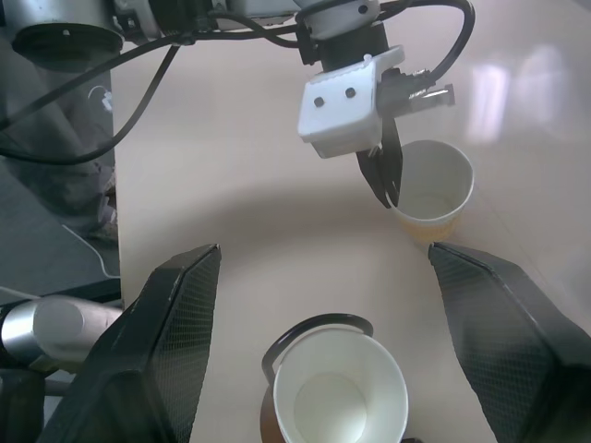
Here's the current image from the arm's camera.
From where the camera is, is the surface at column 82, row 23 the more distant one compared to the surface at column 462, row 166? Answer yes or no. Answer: no
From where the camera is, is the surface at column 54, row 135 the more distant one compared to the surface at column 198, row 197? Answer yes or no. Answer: yes
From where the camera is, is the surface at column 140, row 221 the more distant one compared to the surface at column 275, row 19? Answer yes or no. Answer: yes
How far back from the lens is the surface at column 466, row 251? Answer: about 8.9 cm
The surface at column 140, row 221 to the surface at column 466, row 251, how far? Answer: about 37.8 cm
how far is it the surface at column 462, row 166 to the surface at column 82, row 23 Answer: about 30.9 cm
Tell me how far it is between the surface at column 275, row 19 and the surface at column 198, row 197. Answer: about 21.9 cm
